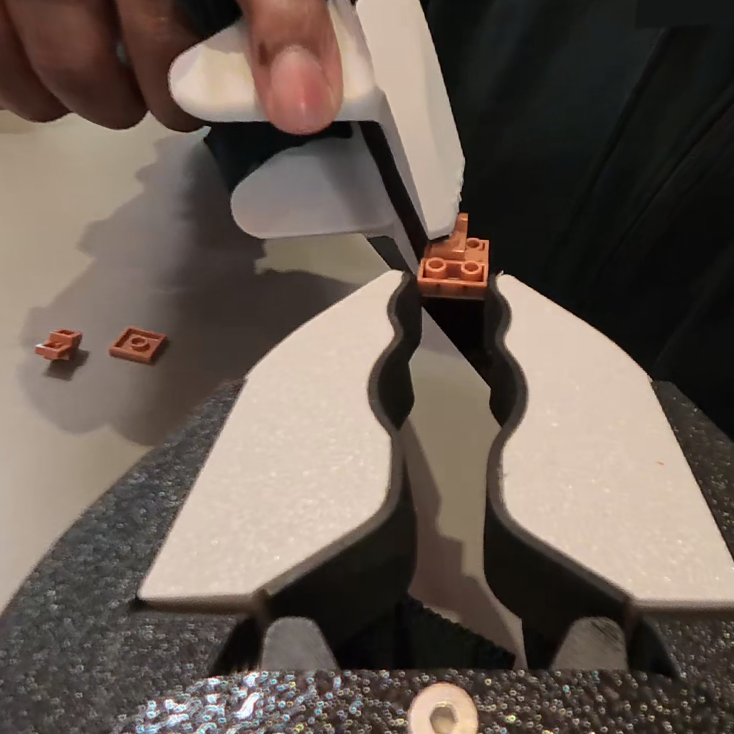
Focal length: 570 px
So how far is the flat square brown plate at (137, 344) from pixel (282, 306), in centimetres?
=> approx. 7.0 centimetres
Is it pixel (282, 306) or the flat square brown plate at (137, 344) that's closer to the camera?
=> the flat square brown plate at (137, 344)
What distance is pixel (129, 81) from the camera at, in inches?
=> approx. 6.4 inches
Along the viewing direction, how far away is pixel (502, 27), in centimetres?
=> approx. 27.3 centimetres
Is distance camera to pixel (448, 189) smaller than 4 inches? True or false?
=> false
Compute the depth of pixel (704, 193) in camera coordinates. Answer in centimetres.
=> approx. 18.3 centimetres
